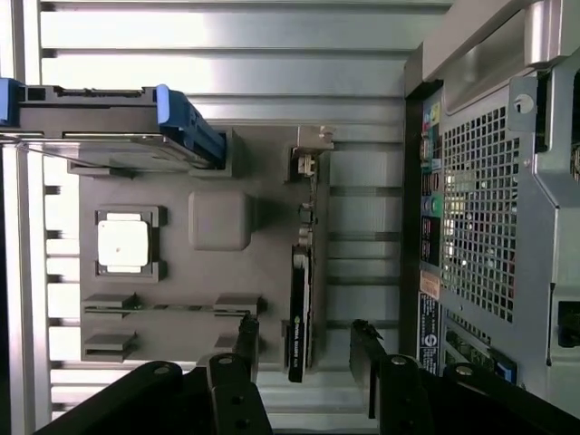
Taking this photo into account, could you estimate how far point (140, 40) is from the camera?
31.1 cm

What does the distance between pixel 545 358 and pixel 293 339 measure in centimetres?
14.2

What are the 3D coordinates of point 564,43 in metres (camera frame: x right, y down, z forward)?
(0.115, -0.075, 0.147)

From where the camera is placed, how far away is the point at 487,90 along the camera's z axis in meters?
0.20

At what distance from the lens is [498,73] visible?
0.630ft

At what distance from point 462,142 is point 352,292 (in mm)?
156

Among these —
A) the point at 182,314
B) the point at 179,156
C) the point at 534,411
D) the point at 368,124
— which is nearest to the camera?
the point at 534,411

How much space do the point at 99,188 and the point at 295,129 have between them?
7.01 inches

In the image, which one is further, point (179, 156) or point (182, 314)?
point (182, 314)

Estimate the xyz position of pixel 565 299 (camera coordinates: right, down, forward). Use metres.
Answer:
(0.117, 0.033, 0.149)

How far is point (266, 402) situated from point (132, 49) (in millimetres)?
339

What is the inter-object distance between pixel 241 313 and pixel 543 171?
0.732 ft

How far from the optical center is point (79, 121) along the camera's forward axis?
0.16m

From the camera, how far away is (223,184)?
308mm

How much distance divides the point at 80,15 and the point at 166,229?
20.4cm

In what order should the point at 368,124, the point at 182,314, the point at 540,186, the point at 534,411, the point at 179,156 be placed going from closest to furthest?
the point at 534,411 < the point at 540,186 < the point at 179,156 < the point at 182,314 < the point at 368,124

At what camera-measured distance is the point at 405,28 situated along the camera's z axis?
0.31 m

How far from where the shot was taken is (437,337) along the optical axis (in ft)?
0.99

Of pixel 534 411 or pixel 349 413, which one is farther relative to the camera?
pixel 349 413

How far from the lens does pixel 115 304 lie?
0.950 feet

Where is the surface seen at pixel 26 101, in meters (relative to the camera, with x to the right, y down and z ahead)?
(-0.119, -0.054, 0.159)

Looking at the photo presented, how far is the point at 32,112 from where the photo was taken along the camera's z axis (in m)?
0.16
